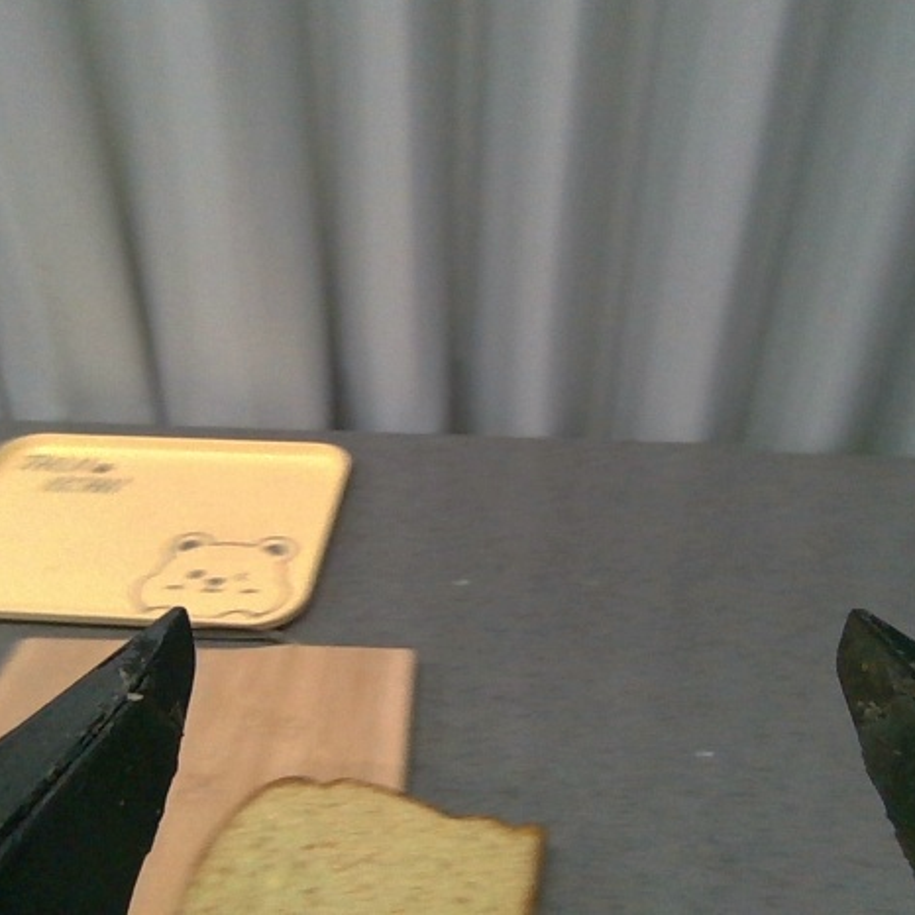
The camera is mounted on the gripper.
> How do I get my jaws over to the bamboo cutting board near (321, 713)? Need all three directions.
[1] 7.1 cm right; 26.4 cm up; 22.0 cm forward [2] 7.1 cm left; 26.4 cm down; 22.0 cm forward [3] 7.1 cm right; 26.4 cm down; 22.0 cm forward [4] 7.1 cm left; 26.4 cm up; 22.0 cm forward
2
